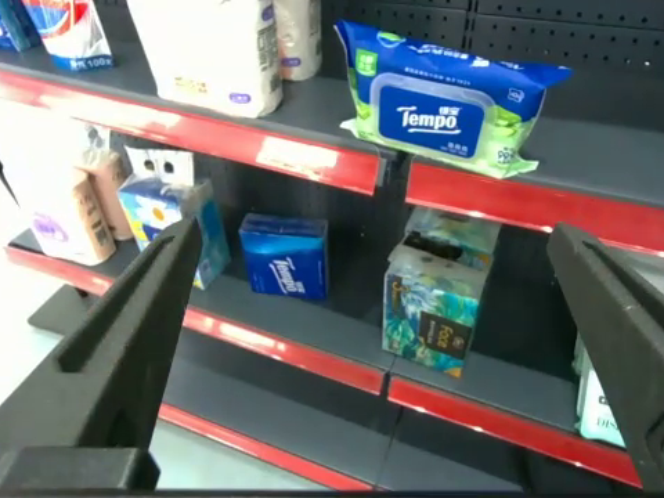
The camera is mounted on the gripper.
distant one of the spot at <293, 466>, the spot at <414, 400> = spot at <293, 466>
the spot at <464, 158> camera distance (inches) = 16.7
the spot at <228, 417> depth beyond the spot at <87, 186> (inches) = 10.0
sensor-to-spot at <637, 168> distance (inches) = 16.7
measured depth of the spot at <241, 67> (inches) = 18.9
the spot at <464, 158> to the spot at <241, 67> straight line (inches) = 9.8
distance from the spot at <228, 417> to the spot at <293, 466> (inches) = 8.7
